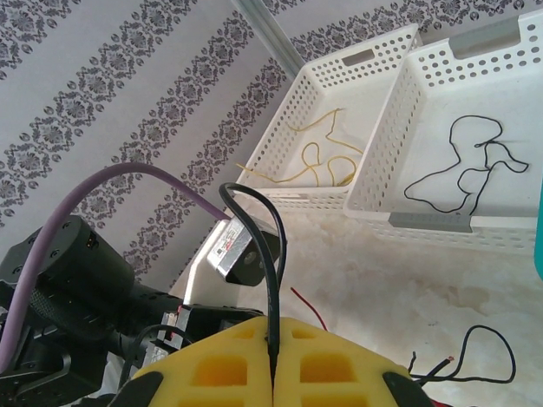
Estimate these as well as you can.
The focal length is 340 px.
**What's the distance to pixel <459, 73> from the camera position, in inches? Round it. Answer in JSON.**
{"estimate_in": 19}

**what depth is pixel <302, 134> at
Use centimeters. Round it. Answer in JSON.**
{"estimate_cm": 71}

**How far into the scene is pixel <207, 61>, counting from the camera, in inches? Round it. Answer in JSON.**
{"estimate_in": 29}

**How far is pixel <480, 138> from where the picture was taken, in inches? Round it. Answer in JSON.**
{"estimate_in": 17}

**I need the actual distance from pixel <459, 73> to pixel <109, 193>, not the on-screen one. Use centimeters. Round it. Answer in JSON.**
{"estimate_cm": 64}

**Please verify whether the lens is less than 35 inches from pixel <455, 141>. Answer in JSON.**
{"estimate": true}

